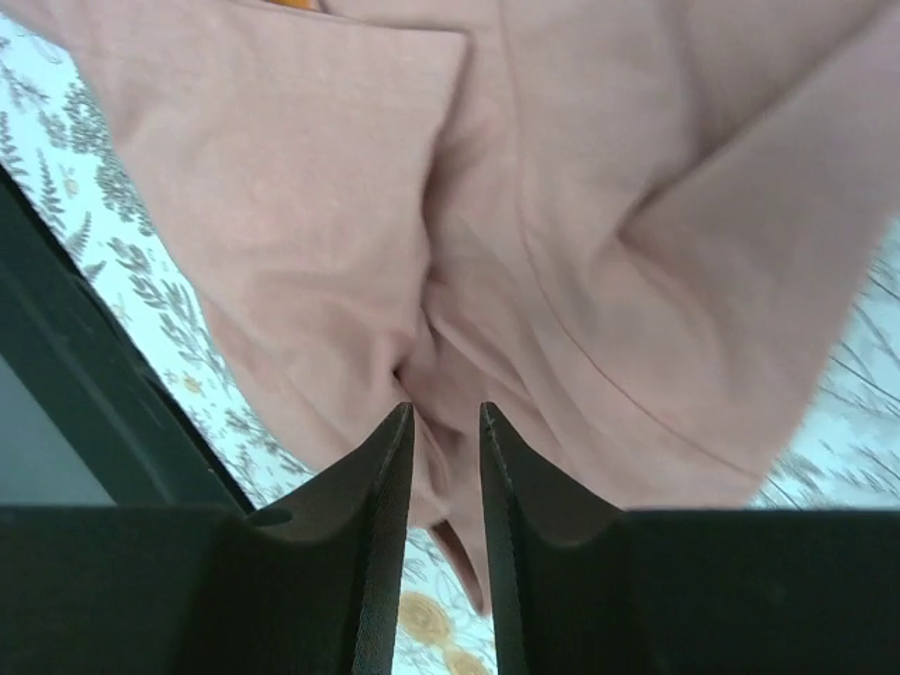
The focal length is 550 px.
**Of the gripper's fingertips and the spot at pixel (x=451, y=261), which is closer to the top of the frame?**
The spot at pixel (x=451, y=261)

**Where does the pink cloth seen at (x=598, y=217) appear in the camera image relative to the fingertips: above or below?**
Above

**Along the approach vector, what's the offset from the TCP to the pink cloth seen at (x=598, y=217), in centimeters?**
8.5 cm

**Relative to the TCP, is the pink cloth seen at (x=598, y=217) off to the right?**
Yes

